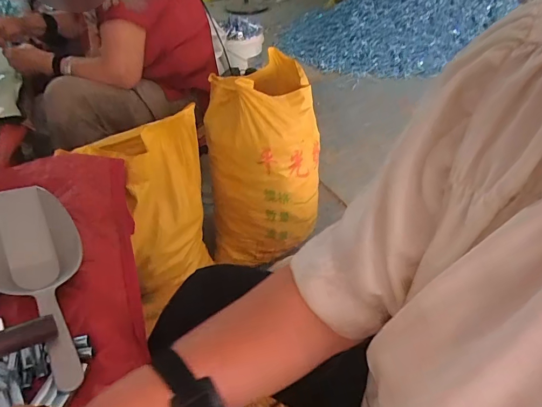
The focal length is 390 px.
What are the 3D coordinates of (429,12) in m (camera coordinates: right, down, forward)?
(0.811, -0.978, 2.005)

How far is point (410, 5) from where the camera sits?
6.716 feet

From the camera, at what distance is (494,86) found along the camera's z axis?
214mm

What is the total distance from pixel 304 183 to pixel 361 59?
1407mm

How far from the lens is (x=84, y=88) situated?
0.834 metres

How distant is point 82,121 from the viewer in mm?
882

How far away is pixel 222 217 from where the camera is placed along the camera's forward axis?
0.993m

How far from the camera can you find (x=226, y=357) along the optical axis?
0.313 m

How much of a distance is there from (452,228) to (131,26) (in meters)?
0.848

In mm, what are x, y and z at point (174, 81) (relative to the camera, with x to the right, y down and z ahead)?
(-248, -312, 1003)

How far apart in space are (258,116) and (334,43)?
159.4cm

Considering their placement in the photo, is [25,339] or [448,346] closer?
[448,346]

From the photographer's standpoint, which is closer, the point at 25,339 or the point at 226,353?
the point at 226,353

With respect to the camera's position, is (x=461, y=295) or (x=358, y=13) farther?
(x=358, y=13)

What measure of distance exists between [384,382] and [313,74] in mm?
1992

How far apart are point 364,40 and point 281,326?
6.898ft

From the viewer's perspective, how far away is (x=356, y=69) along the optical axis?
6.774 ft

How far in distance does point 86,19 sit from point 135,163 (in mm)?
368

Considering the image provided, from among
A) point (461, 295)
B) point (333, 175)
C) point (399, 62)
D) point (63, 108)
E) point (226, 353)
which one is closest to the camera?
point (461, 295)

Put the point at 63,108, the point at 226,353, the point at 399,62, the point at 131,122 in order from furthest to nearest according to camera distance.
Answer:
1. the point at 399,62
2. the point at 131,122
3. the point at 63,108
4. the point at 226,353

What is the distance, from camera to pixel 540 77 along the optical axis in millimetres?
199

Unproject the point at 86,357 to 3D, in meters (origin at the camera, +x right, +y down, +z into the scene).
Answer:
(-0.195, 0.162, 0.412)

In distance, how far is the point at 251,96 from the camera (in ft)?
2.775
